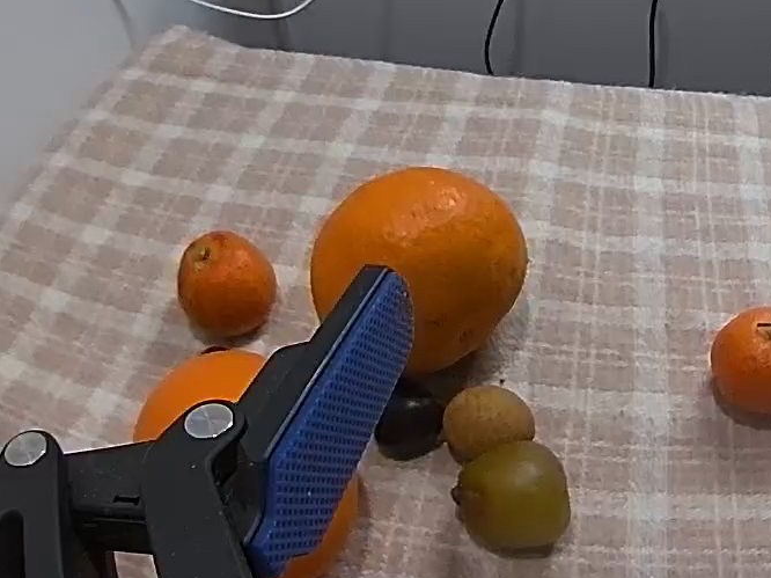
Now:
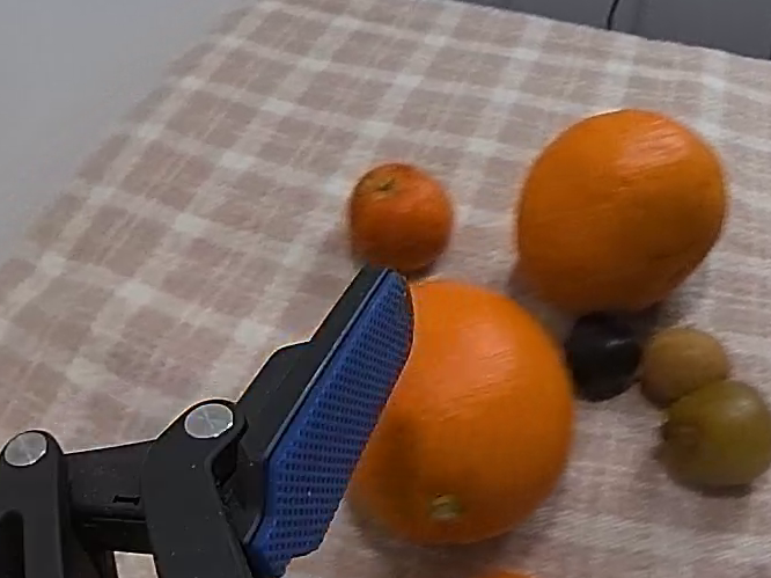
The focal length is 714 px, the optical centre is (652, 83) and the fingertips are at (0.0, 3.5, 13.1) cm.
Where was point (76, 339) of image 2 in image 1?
out of view
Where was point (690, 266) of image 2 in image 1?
[489, 323]
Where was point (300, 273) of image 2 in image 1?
[146, 343]
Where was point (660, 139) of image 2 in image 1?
[434, 200]
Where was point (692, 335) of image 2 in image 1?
[493, 394]
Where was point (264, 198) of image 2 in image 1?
[117, 271]
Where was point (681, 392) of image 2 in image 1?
[472, 454]
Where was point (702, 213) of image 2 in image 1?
[484, 273]
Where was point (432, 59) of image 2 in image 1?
[277, 117]
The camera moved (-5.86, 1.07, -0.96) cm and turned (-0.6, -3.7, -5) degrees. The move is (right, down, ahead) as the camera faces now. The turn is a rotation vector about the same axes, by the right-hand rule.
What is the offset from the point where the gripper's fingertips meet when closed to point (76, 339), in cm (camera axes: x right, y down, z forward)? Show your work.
Same point in image 1: out of view, so can't triangulate
Depth by eye ≈ 17.3 cm
Right of the camera ≈ -19.8 cm
Down from the camera ≈ 8.8 cm
Offset = (right, down, depth) - fingertips = (-19.8, 8.8, 17.3) - (0.0, 3.5, 13.1) = (-19.8, 5.3, 4.2) cm
Between the fingers? no
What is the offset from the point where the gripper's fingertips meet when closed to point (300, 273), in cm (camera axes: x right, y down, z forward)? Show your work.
Same point in image 1: (146, 343)
Lens distortion: too large to triangulate
Depth by eye ≈ 22.8 cm
Right of the camera ≈ -12.7 cm
Down from the camera ≈ 6.9 cm
Offset = (right, down, depth) - fingertips = (-12.7, 6.9, 22.8) - (0.0, 3.5, 13.1) = (-12.7, 3.4, 9.7) cm
Between the fingers? no
